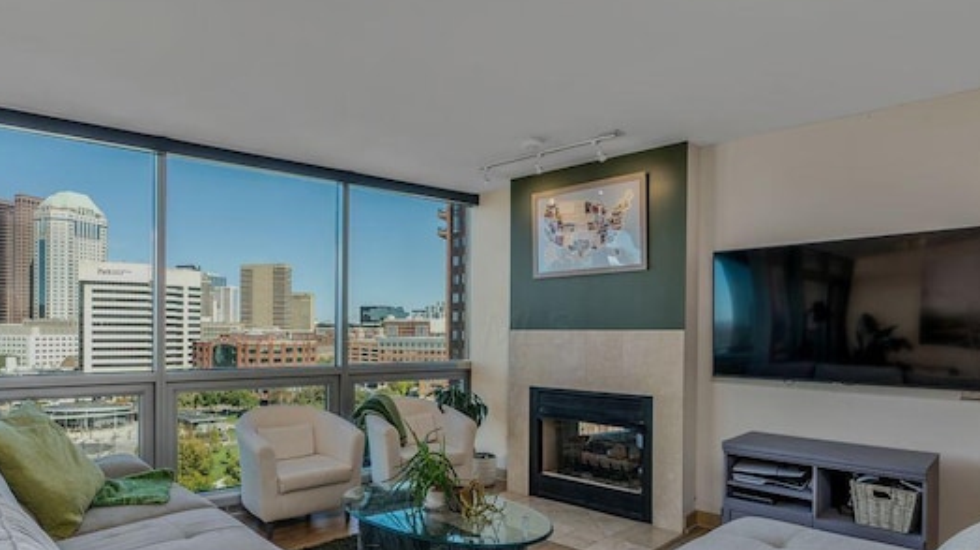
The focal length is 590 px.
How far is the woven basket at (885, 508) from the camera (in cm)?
285.0
